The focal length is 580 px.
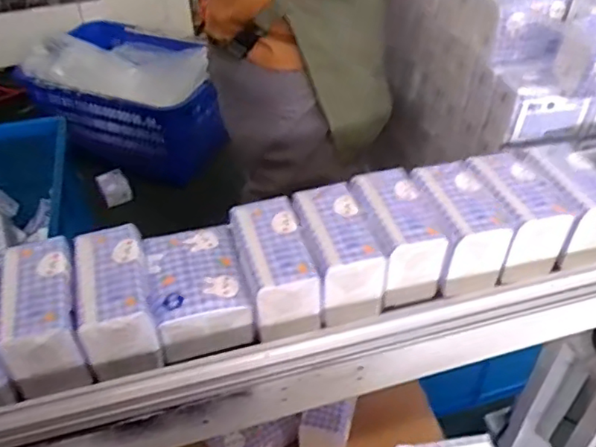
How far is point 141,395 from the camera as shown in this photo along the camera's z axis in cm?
50.2

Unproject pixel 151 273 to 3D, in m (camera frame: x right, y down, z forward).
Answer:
(-0.142, 0.048, 0.559)

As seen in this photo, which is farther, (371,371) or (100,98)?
(100,98)

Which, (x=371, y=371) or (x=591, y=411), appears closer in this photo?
(x=371, y=371)

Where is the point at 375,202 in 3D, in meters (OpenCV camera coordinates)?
(0.081, -0.022, 0.605)

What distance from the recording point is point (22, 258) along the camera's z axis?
54.7cm

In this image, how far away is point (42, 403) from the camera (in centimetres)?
47.7

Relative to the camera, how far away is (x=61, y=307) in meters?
0.50

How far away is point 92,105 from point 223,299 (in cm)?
150.1

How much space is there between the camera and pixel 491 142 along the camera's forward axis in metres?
0.87

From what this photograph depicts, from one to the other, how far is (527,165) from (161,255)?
0.42m

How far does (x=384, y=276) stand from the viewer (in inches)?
22.30

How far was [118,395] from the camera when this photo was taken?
1.628 ft

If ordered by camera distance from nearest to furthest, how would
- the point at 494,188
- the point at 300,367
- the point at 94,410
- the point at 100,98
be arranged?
the point at 94,410
the point at 300,367
the point at 494,188
the point at 100,98

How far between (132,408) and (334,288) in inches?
8.40

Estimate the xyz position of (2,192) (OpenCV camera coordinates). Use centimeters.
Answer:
(-83.5, -8.7, 162.7)

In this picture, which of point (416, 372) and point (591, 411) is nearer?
point (416, 372)

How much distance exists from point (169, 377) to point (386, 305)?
0.23 m

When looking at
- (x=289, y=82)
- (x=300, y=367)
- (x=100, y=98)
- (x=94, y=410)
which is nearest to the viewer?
(x=94, y=410)

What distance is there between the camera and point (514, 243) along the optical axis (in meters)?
0.59

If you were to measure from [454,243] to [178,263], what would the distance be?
27.5cm

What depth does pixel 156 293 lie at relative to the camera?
0.54m

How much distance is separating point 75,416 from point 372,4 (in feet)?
2.42
